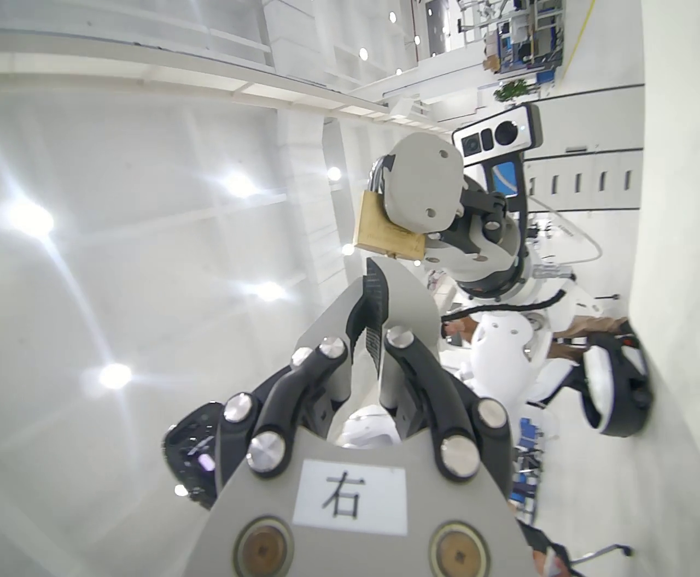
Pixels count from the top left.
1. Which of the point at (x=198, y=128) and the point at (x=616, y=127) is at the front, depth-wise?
point at (x=616, y=127)
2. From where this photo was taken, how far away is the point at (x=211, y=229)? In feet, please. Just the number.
10.4
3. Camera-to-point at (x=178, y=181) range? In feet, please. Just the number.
9.2
